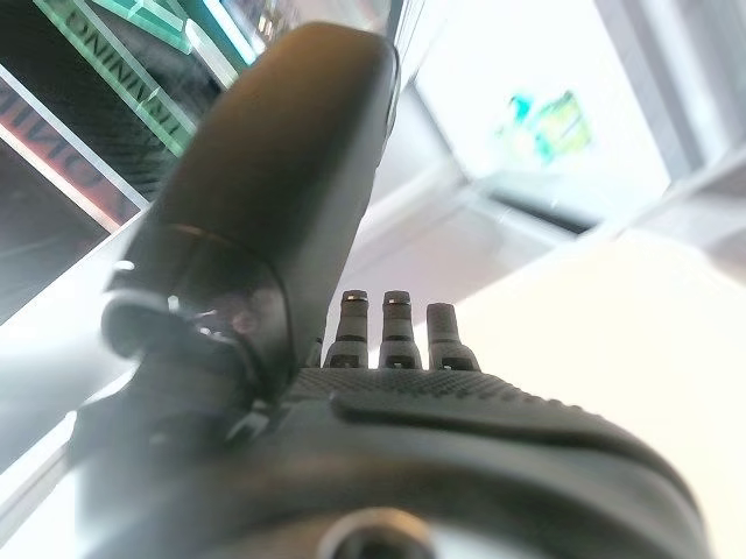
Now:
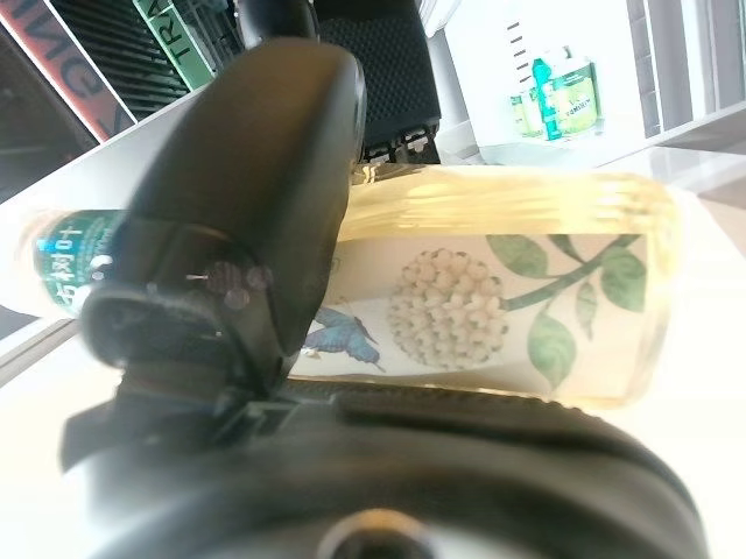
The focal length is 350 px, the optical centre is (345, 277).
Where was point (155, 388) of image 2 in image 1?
moved
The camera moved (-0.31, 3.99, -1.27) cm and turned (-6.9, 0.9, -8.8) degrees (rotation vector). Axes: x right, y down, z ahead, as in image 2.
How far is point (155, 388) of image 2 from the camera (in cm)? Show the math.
Match in image 1: it moved, so can't triangulate
Depth ≈ 5.7 cm
